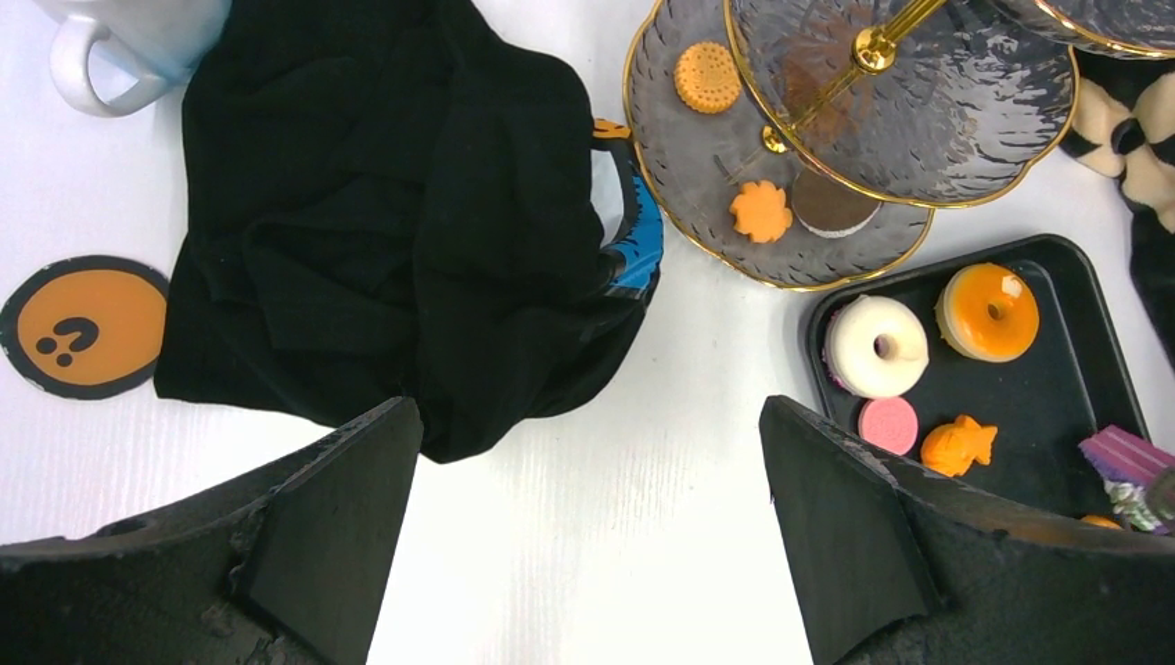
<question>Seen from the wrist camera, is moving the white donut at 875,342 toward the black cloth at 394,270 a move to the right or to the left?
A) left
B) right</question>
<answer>A</answer>
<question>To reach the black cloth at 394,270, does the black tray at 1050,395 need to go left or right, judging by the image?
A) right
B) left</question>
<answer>B</answer>
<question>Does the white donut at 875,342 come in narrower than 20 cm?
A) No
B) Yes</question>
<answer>B</answer>
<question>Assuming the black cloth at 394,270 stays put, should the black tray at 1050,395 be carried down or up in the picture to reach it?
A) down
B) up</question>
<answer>B</answer>
